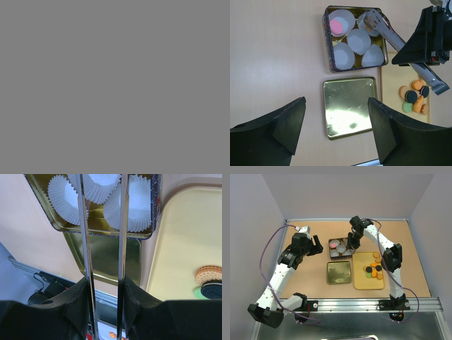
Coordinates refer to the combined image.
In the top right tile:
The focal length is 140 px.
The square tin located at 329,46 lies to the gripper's left.
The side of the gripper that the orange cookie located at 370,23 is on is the right.
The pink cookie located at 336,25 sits 11.6 inches from the gripper's fingertips.
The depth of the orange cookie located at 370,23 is 14.1 inches.
